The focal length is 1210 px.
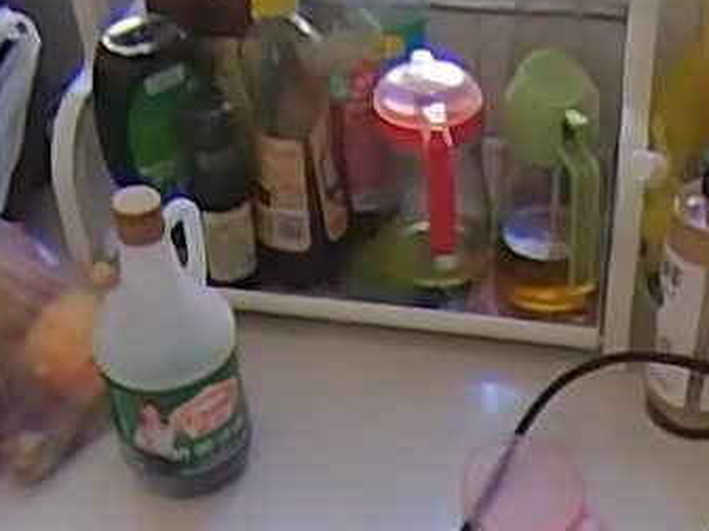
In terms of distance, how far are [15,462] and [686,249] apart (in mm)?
456

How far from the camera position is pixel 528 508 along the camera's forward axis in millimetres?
763

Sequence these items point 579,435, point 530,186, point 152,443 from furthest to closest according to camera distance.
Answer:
point 530,186, point 579,435, point 152,443

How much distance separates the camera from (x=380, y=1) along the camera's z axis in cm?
102.4

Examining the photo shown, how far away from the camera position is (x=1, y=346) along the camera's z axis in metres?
0.822

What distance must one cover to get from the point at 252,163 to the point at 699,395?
0.349 metres

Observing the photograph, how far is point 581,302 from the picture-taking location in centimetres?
88.6

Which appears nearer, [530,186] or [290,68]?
[290,68]

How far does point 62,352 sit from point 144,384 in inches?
4.76

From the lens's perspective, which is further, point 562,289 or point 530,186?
point 530,186

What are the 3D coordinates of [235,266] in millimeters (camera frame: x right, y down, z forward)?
(-91, 1, 922)

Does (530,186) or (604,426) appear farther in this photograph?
(530,186)

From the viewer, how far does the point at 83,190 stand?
895mm

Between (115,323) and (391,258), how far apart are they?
0.291m

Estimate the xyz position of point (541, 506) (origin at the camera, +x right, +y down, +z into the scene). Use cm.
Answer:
(11.8, 15.2, 76.7)

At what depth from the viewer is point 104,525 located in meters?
0.781

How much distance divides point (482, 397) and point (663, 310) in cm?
17.7

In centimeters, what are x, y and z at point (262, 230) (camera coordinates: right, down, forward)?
(-6.9, -2.6, 90.6)

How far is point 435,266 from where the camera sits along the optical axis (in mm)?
930

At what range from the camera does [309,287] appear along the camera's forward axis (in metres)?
0.900

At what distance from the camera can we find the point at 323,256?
0.913 m

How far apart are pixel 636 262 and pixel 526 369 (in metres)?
0.111

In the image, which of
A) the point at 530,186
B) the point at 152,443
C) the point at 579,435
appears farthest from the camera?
the point at 530,186
